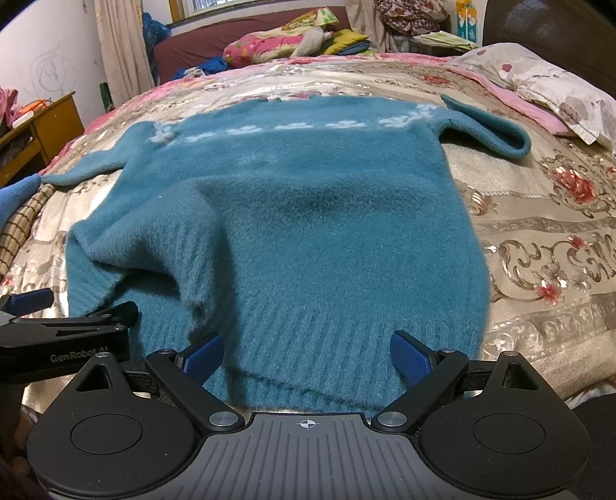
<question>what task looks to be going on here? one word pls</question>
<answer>Folding</answer>
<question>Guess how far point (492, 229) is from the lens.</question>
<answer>224 millimeters</answer>
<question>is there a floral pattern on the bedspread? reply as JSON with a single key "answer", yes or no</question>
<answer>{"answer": "yes"}</answer>
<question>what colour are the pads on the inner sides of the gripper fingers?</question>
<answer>Blue</answer>
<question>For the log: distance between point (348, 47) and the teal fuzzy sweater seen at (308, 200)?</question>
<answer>1848 millimeters</answer>
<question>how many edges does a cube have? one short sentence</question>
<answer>A cube has 12 edges.</answer>
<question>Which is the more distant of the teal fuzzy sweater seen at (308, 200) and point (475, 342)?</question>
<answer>The teal fuzzy sweater seen at (308, 200)</answer>
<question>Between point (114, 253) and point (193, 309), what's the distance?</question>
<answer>110 millimeters</answer>
